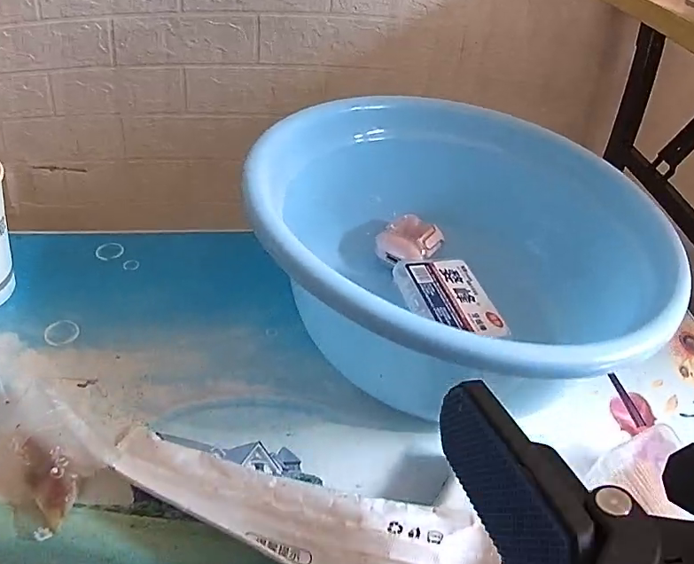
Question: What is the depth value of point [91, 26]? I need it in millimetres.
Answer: 605 millimetres

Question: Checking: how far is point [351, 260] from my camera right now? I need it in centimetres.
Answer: 36.3 centimetres

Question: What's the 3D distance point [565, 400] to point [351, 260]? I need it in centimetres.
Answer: 16.7 centimetres

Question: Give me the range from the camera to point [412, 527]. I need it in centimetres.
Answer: 19.3 centimetres

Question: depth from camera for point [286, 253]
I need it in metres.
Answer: 0.217 metres

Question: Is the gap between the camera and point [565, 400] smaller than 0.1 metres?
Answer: Nope

